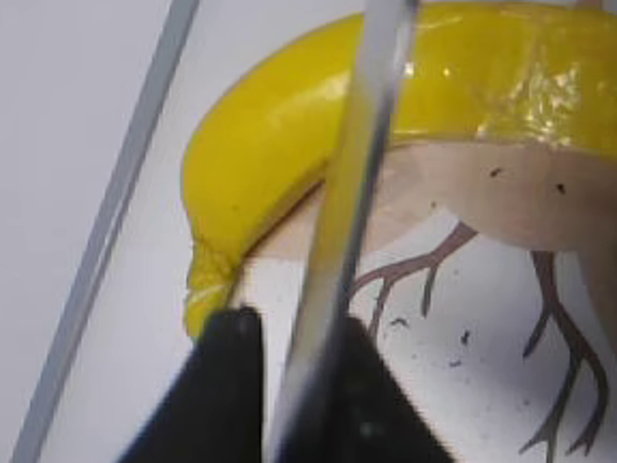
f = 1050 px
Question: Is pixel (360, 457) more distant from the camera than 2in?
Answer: yes

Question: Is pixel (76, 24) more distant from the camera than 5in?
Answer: yes

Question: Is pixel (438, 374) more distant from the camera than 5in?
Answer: yes

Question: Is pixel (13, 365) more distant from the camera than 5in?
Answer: yes

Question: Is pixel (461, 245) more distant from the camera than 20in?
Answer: no

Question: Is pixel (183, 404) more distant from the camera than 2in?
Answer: yes

